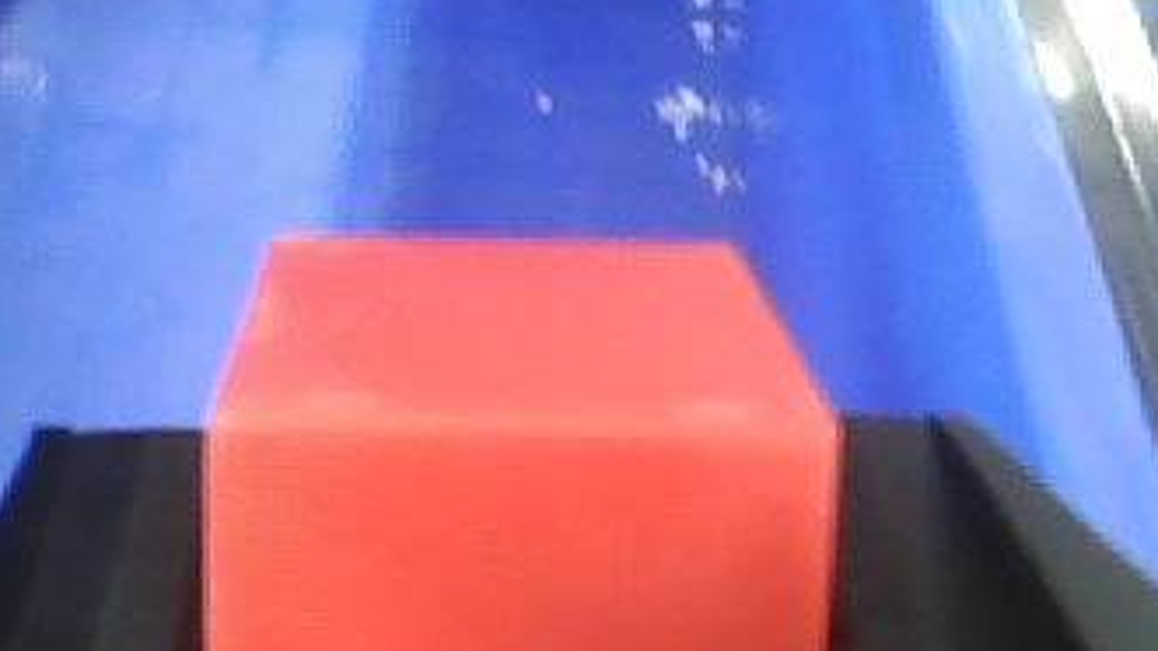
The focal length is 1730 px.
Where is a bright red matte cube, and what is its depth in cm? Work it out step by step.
Location: (519, 582)
Edges: (204, 603), (830, 603)
Size in pixels = 830 - 204 = 626 px
Physical size ≈ 3.4 cm
Distance from the camera = focal length · physical size / size in pixels = 1730 · 3.4 / 626 = 9.4 cm
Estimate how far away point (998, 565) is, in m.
0.096
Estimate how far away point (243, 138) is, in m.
0.550
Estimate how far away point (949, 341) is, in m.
0.315
